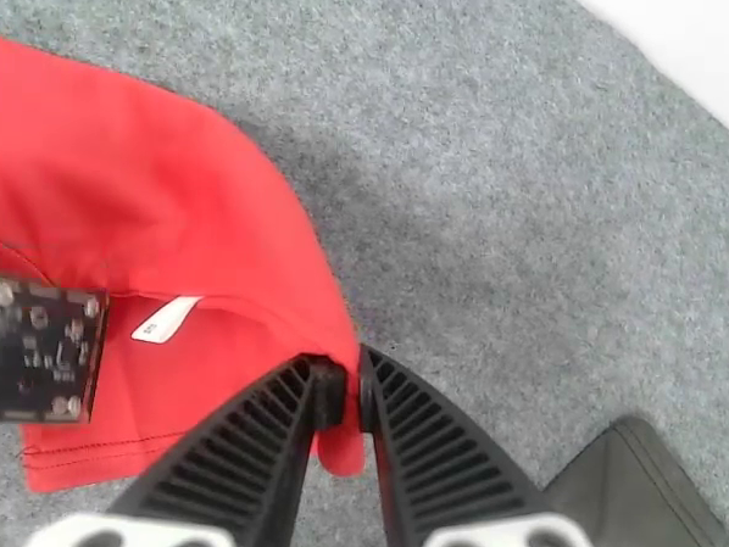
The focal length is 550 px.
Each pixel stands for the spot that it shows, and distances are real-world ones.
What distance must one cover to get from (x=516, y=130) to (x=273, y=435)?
0.952ft

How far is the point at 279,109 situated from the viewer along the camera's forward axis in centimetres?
30.5

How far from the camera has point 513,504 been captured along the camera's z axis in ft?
0.274

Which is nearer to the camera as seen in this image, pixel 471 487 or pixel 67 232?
pixel 471 487

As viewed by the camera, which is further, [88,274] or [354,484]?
[354,484]

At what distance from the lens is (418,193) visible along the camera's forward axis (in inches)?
12.74

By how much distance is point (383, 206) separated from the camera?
12.51 inches

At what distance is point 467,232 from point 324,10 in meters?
0.152

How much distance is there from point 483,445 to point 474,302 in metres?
0.238

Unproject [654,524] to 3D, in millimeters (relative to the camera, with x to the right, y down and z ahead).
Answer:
(180, 156, 337)

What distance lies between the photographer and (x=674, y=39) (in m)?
0.353

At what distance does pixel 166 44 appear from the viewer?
29.1 centimetres

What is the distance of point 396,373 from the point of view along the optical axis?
121 millimetres

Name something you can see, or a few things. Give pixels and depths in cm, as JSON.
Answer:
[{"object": "small white tag", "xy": [167, 321], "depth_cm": 23.5}]

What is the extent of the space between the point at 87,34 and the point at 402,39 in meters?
0.169

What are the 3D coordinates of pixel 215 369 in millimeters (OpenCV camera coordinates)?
(-64, 41, 238)

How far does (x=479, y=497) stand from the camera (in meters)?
0.085

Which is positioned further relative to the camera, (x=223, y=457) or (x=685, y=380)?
(x=685, y=380)
